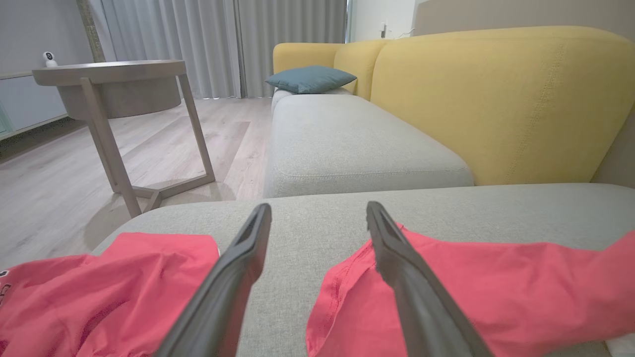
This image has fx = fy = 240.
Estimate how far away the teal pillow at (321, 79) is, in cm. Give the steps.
Actual span ≈ 63.3 cm
Edges: (266, 79), (354, 79)
Span in pixels = 354 - 266 = 88 px
Distance from the camera = focal length × actual span / span in pixels = 240 × 63.3 / 88 = 172.6 cm
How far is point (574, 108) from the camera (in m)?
0.509
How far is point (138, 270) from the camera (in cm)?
22.2
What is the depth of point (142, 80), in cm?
74.7
